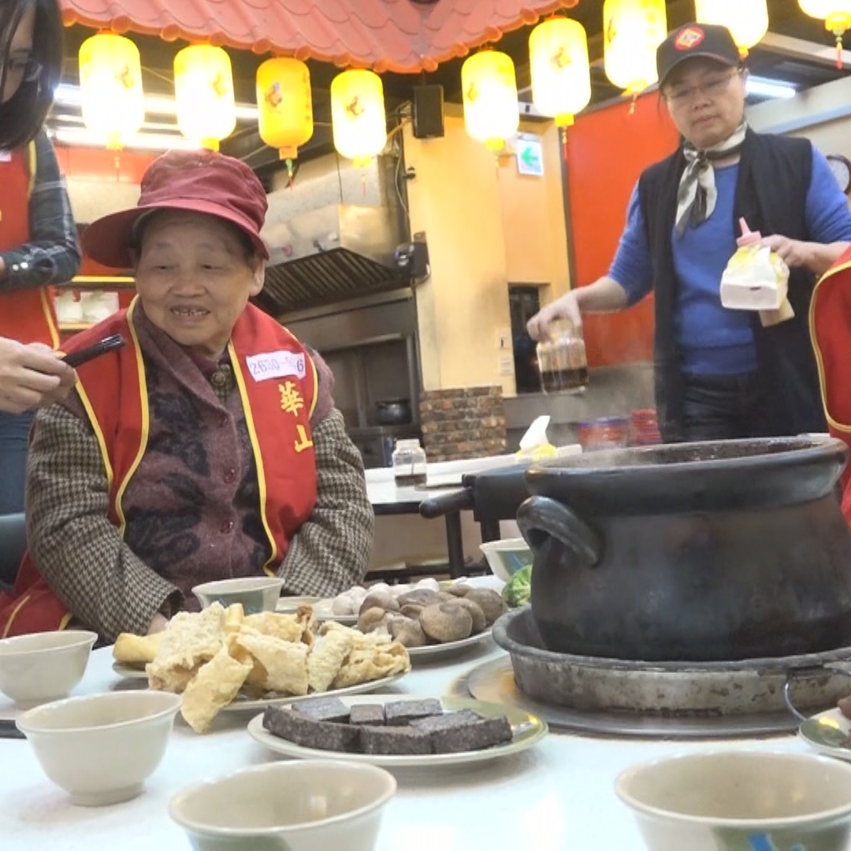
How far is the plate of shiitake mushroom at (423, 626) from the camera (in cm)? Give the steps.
Endpoints: (359, 611), (508, 609)
Physical span: about 17.4 cm
Span in pixels = sqrt((508 - 359)^2 + (611 - 609)^2) = 149 px
Focal length: about 1080 px
Depth = focal length * physical span / span in pixels = 1080 * 17.4 / 149 = 126.1 cm
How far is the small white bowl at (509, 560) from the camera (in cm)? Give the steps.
Endpoints: (486, 542), (505, 584)
Physical span: about 7.0 cm
Span in pixels = sqrt((505 - 486)^2 + (584 - 542)^2) = 46 px
Depth = focal length * physical span / span in pixels = 1080 * 7.0 / 46 = 164.3 cm
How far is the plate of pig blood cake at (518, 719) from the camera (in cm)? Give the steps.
Endpoints: (247, 731), (549, 731)
Physical span: about 24.2 cm
Span in pixels = 549 - 247 = 302 px
Depth = focal length * physical span / span in pixels = 1080 * 24.2 / 302 = 86.5 cm
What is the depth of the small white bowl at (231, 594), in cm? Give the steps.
Endpoints: (192, 591), (282, 588)
Physical span: about 11.9 cm
Span in pixels = sqrt((282 - 192)^2 + (591 - 588)^2) = 90 px
Depth = focal length * physical span / span in pixels = 1080 * 11.9 / 90 = 142.8 cm
